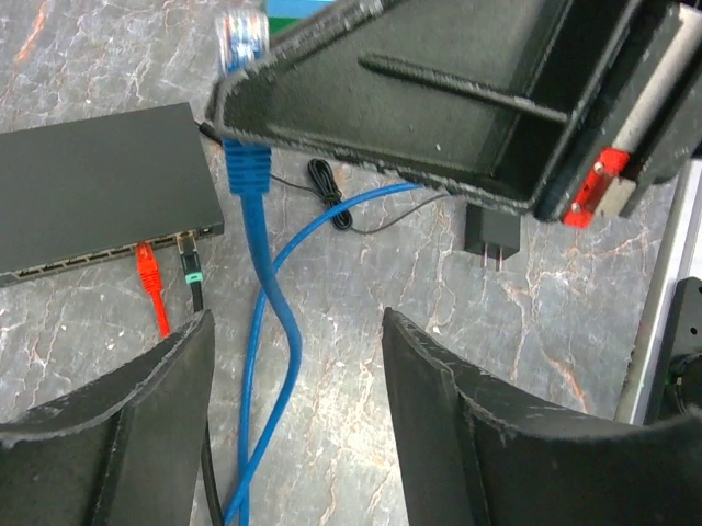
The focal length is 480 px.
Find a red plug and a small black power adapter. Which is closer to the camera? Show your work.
Red plug: at (148, 267), depth ≈ 31.6 cm
Small black power adapter: at (494, 227), depth ≈ 36.4 cm
Comparison: 31.6 < 36.4
Closer: red plug
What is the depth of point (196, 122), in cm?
37.7
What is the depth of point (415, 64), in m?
0.110
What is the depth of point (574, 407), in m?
0.356
